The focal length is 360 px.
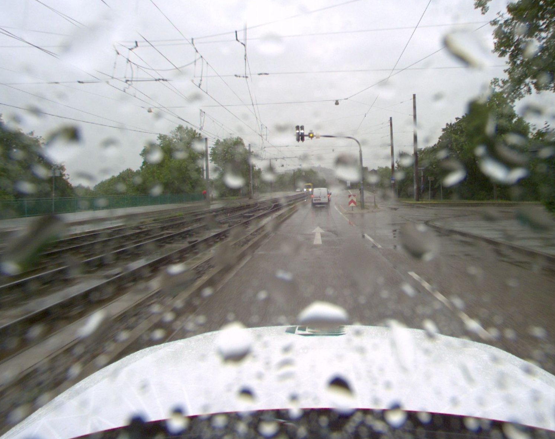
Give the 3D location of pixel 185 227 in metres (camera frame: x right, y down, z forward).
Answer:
(-3.99, 0.30, 16.55)

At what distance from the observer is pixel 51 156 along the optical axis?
5848 centimetres

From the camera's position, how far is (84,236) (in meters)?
14.5

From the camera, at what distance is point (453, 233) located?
12.1m

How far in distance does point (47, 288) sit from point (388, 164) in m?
21.1

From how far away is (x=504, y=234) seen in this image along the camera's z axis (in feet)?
33.6

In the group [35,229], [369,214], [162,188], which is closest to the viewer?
[35,229]

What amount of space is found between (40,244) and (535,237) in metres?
14.9

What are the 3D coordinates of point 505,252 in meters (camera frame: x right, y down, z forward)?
(5.35, 0.75, 8.09)

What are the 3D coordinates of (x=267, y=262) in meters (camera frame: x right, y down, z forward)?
(-0.17, 0.89, 7.94)

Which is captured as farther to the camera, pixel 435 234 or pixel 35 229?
pixel 35 229

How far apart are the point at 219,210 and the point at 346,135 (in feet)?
38.7

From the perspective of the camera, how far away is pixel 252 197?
70.5 m

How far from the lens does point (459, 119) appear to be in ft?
136

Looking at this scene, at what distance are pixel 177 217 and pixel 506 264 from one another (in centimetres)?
1977

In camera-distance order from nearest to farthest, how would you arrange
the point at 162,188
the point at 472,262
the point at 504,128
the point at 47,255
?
the point at 472,262, the point at 47,255, the point at 504,128, the point at 162,188

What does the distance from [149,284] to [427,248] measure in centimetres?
653

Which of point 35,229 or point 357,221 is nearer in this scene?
point 35,229

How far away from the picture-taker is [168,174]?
50379 millimetres

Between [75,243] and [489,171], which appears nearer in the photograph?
[75,243]

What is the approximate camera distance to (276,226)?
15.2 meters

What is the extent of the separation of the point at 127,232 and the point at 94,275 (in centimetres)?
865

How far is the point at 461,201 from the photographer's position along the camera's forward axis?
120 ft
